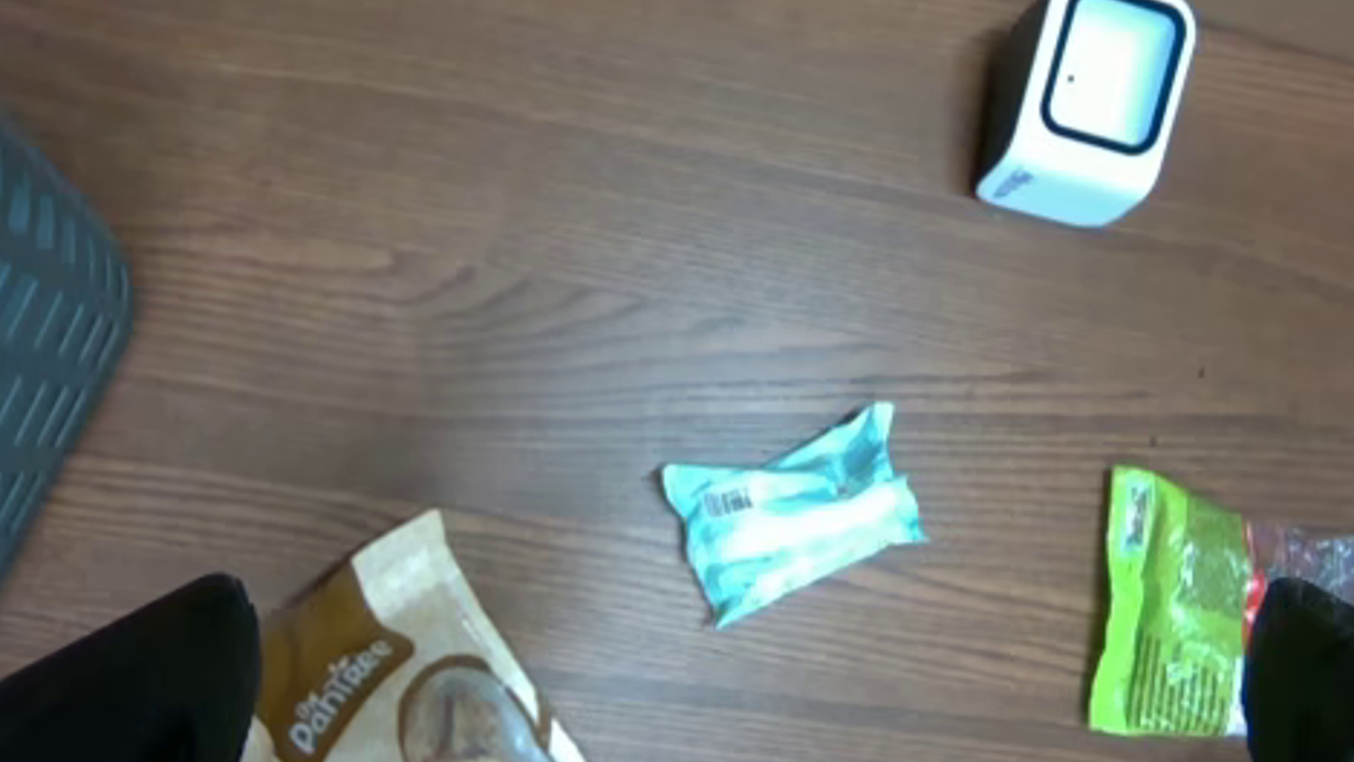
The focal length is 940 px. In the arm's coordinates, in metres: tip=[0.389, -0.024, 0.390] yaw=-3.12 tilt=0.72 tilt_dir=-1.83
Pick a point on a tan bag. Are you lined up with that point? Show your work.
Tan bag: pixel (402, 728)
Spot straight below the gripper: (549, 539)
Gap right in the picture ≈ -0.061 m
Gap up in the picture ≈ -0.080 m
Picture right, in the arm's axes = (cos(yaw), sin(yaw)) = (cos(-3.12), sin(-3.12)) = (-1.000, -0.022)
Picture up, in the arm's axes = (-sin(yaw), cos(yaw)) = (0.022, -1.000)
Move = gap right × picture right + gap up × picture up = -0.061 × (-1.000, -0.022) + (-0.080) × (0.022, -1.000) = (0.059, 0.081) m
New position = tip + move = (0.389, -0.024) + (0.059, 0.081) = (0.448, 0.057) m
Distance to move = √(0.059² + 0.081²) = 0.100 m
Lined up (within 0.02 m)? 0.100 ≥ 0.02, so no
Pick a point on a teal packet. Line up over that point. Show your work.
Teal packet: pixel (786, 518)
Spot straight below the gripper: (549, 539)
Gap right in the picture ≈ 0.120 m
Gap up in the picture ≈ 0.012 m
Picture right, in the arm's axes = (cos(yaw), sin(yaw)) = (cos(-3.12), sin(-3.12)) = (-1.000, -0.022)
Picture up, in the arm's axes = (-sin(yaw), cos(yaw)) = (0.022, -1.000)
Move = gap right × picture right + gap up × picture up = 0.120 × (-1.000, -0.022) + 0.012 × (0.022, -1.000) = (-0.120, -0.015) m
New position = tip + move = (0.389, -0.024) + (-0.120, -0.015) = (0.269, -0.039) m
Distance to move = √((-0.120)² + (-0.015)²) = 0.121 m
Lined up already (within 0.02 m)? 0.121 ≥ 0.02, so no
